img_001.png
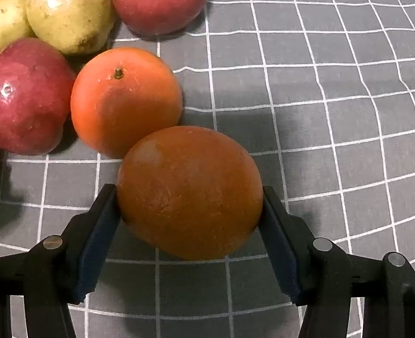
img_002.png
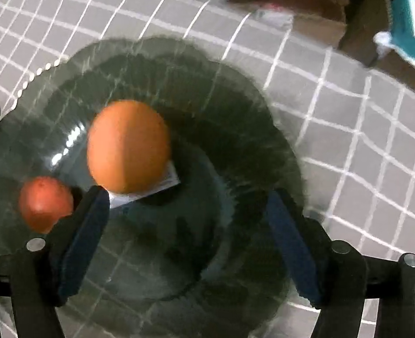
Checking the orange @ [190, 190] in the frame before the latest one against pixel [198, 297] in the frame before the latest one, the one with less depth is the orange @ [190, 190] in the frame before the latest one.
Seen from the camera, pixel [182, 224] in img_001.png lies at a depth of 91 mm.
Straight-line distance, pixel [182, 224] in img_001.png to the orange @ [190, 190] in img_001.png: 12 mm.
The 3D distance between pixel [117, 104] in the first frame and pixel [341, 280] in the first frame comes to 120 mm.
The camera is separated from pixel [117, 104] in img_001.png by 125 mm.
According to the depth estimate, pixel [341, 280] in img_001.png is 64 mm from the camera.
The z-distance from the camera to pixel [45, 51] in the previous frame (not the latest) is 127 mm.
